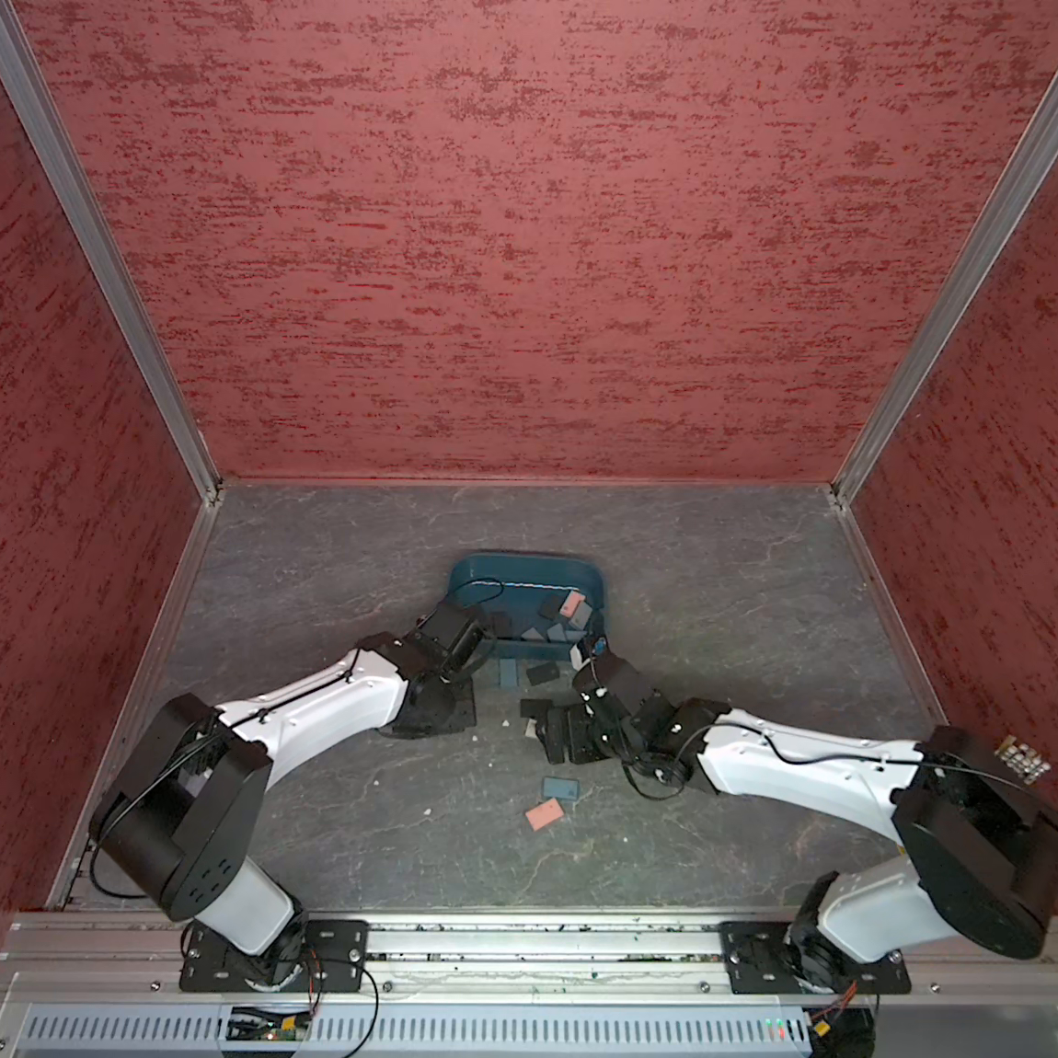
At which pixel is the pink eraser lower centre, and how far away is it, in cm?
(549, 812), 85.4 cm
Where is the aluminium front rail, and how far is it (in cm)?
(409, 956), 76.9 cm
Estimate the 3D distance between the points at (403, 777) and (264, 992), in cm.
27.4
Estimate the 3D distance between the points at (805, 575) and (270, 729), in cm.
92.5
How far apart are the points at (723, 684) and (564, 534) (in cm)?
35.8
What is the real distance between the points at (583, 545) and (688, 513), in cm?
21.1
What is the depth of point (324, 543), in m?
1.142
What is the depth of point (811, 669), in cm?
99.7
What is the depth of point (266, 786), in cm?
46.3
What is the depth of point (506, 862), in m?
0.825
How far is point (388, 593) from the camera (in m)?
1.080
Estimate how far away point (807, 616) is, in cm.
106.1
